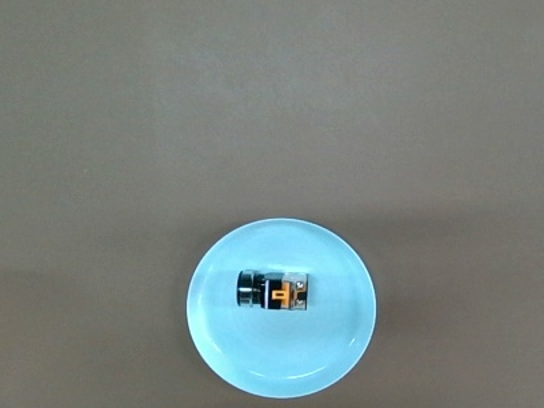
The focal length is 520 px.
Judging by the image, how wide do you think the light blue plate is? Round it.
19 centimetres
What's the depth to the light blue plate? Round it.
53 centimetres
